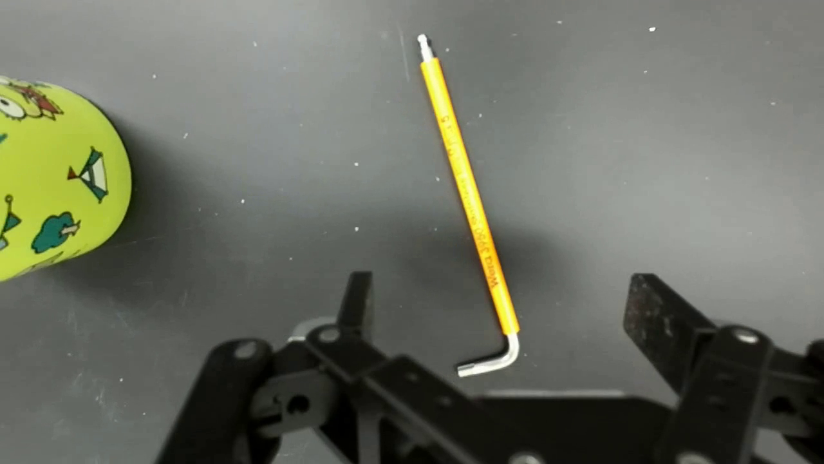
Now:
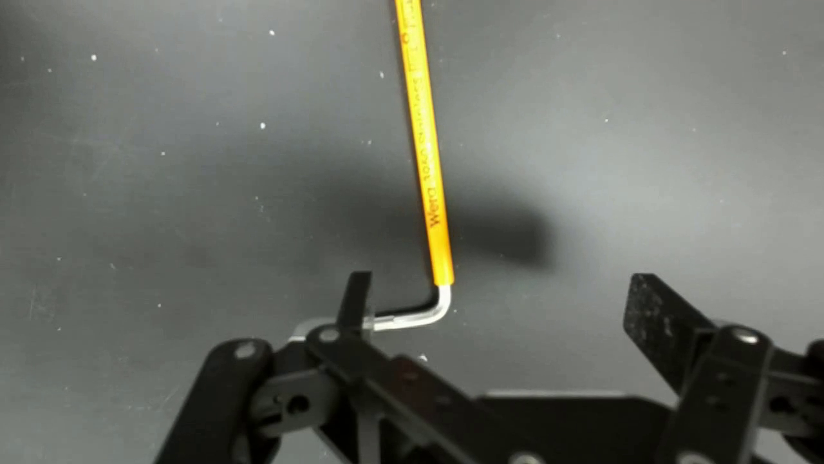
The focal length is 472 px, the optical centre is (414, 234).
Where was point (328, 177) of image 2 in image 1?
[408, 259]
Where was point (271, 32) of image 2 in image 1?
[356, 164]
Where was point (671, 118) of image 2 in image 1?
[681, 172]
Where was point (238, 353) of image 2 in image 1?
on the gripper
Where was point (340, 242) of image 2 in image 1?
[423, 308]
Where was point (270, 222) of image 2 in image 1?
hidden
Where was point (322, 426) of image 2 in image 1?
on the gripper
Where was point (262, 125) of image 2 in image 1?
[356, 228]
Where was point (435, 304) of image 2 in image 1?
[507, 350]
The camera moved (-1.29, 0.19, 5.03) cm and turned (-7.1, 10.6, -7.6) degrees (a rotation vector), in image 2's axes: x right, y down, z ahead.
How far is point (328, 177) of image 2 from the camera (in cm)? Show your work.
Match in image 1: (408, 259)
Lens distortion: small
Corrected for the turn = (408, 259) rotated by (7.1, -10.6, 7.6) degrees = (320, 193)
Disparity in y = 193 - 177 = 16 px
Pixels from centre = 193 - 234 = -41 px
Depth = (focal length * move down - pixels from centre * move ahead) / disparity = (472 * 0.19 - (-41) * 5.03) / 16 = (89.68 - (-206.23)) / 16 = 295.91 / 16 = 18.5 cm
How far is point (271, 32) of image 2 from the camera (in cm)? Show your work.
Match in image 1: (356, 164)
Lens distortion: small
Corrected for the turn = (356, 164) rotated by (7.1, -10.6, 7.6) degrees = (276, 85)
Disparity in y = 85 - 32 = 53 px
Pixels from centre = 85 - 234 = -149 px
Depth = (focal length * move down - pixels from centre * move ahead) / disparity = (472 * 0.19 - (-149) * 5.03) / 53 = (89.68 - (-749.47)) / 53 = 839.15 / 53 = 15.8 cm
